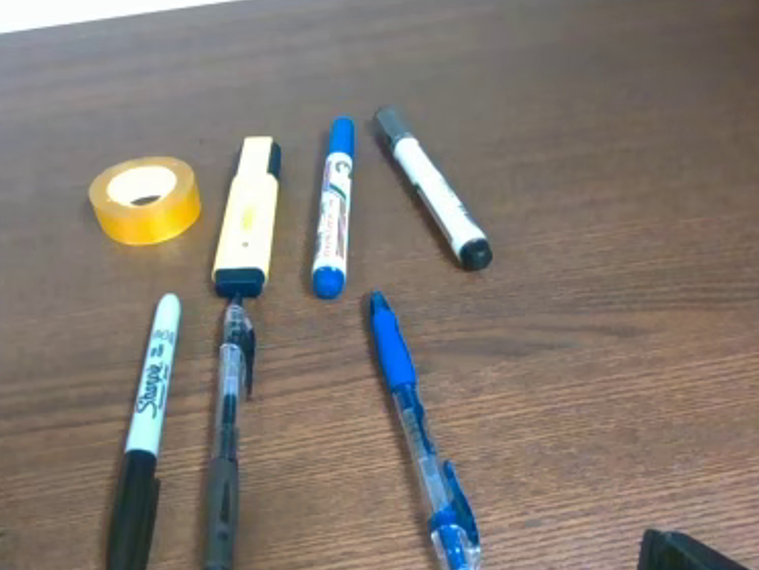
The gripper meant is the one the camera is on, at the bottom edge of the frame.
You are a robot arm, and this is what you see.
Prompt: In the left-right direction, how far is the yellow highlighter from the fingers? Reply in plain English.
Response: About 4.0 centimetres to the left, I think.

Prompt: What's the distance between the gripper's fingertips and the tape roll? Reply in plain English.
Response: roughly 29.8 centimetres

Prompt: Is the blue-capped marker at x=454, y=530 less than 30 centimetres from the gripper's fingertips?
Response: yes

